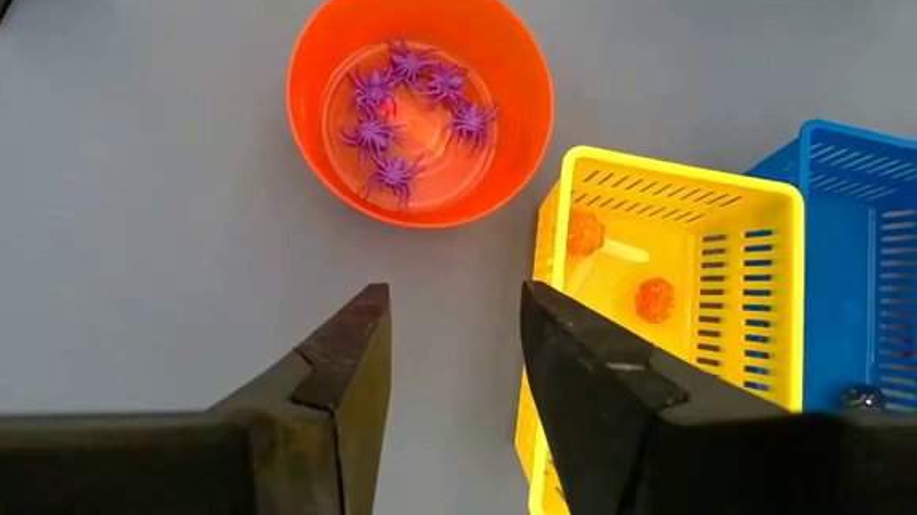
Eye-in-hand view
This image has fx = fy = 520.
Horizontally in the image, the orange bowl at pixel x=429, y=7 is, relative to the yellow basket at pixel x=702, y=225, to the left.
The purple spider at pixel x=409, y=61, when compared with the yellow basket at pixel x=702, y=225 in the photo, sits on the left.
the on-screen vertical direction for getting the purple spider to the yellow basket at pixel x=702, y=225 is down
